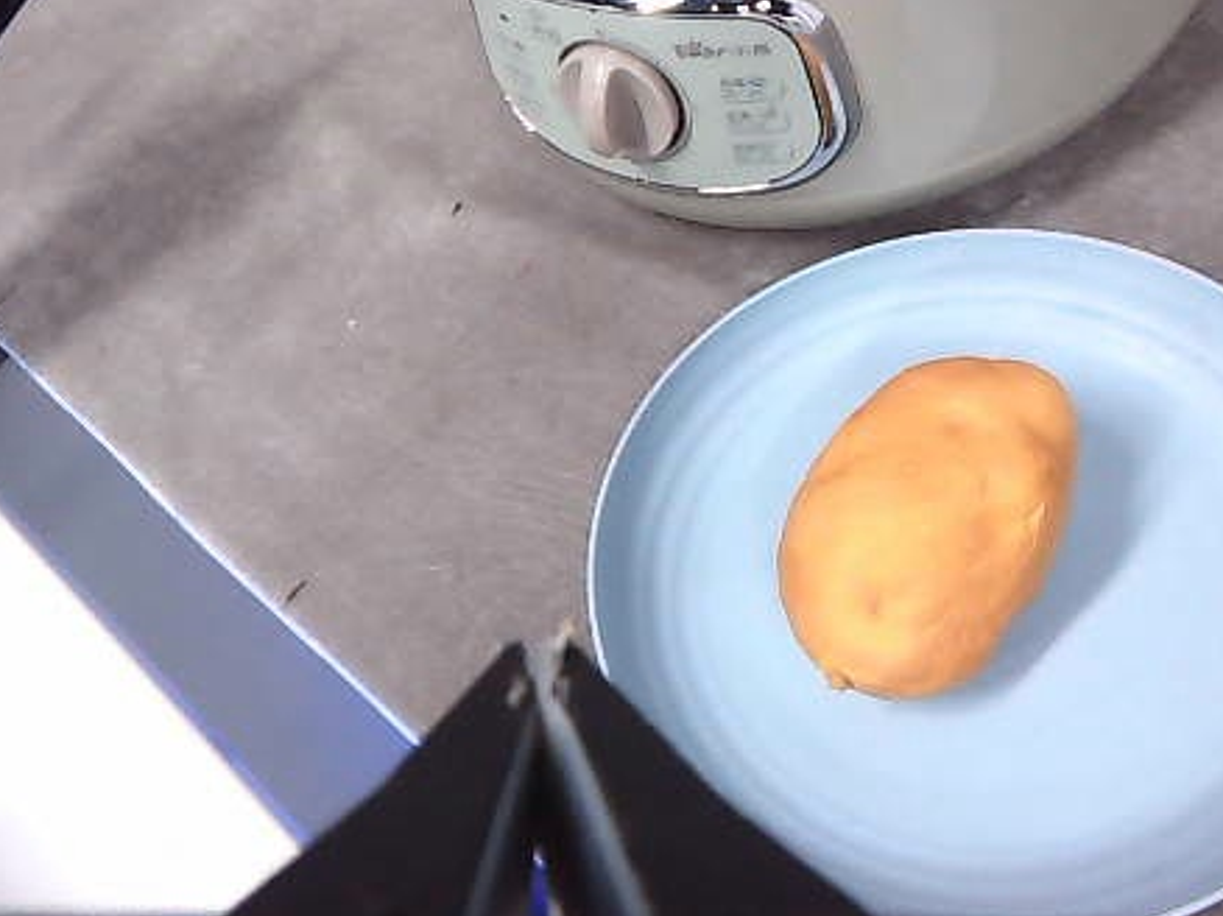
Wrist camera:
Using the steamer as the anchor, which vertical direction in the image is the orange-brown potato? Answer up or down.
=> down
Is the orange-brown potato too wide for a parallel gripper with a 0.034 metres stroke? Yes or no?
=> yes
